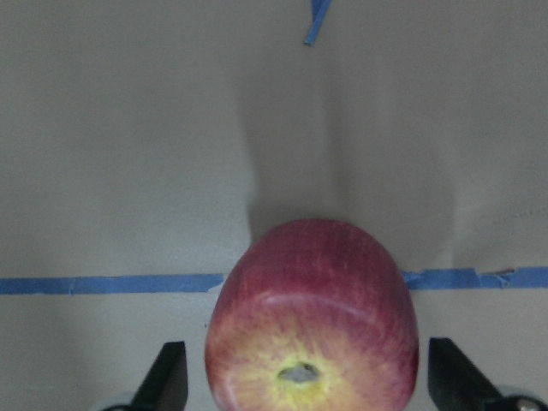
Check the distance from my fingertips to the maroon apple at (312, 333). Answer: About 2 in.
